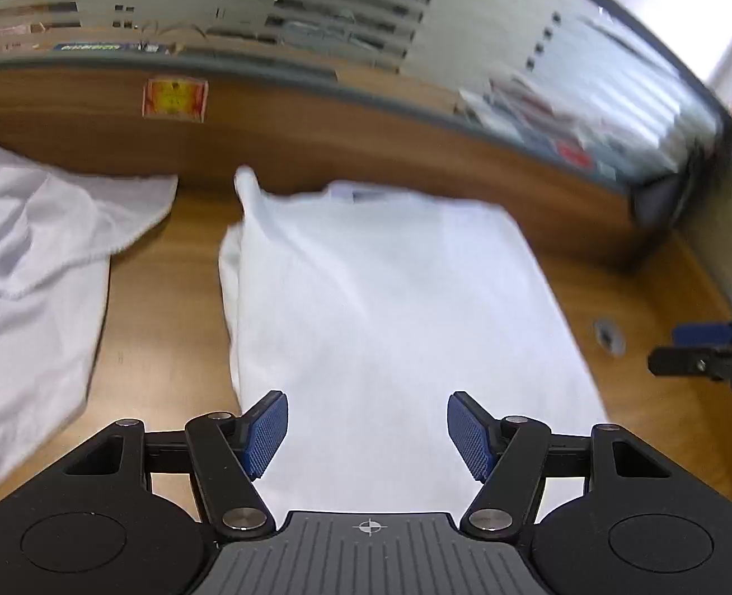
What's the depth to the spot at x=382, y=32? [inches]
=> 13.2 in
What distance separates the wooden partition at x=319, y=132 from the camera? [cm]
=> 38.9 cm
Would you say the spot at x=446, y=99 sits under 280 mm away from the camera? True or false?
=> False
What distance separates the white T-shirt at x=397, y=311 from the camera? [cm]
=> 36.2 cm
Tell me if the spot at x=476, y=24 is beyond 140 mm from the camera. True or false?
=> True
